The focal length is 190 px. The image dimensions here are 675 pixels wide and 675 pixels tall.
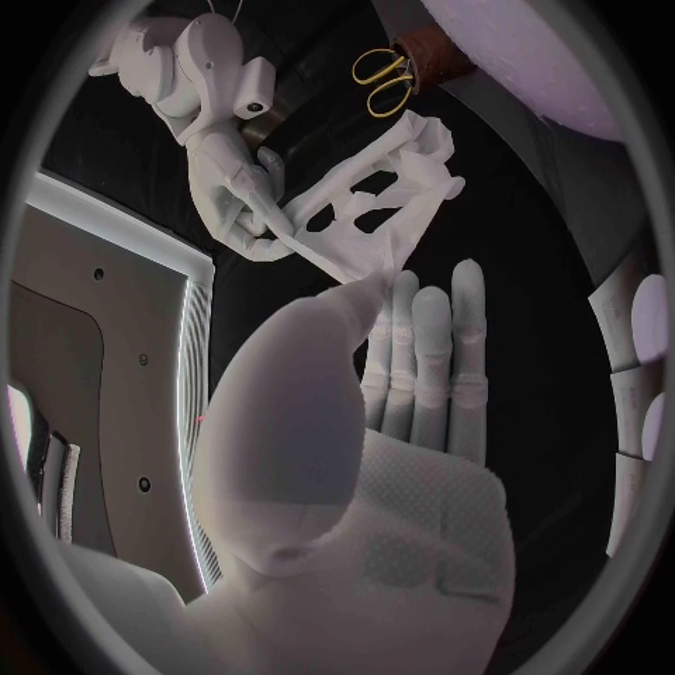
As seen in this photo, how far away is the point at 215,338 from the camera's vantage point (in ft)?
3.844

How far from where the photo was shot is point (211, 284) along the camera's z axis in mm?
1346

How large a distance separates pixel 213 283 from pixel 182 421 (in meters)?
0.893

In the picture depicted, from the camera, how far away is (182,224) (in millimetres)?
1075

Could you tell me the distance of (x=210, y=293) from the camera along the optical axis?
52.11 inches

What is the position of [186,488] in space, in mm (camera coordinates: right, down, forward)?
(-1020, 799, 874)

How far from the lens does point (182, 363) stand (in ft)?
3.480

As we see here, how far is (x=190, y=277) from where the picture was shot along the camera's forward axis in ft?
3.919

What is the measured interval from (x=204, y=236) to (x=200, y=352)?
2.472 feet

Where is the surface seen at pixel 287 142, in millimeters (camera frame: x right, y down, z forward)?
(-319, -969, 909)

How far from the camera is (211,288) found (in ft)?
4.385

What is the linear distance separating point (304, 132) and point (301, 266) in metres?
0.738

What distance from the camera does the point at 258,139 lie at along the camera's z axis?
85.2 cm

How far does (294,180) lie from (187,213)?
2.903 ft

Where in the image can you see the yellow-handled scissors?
(397, 73)
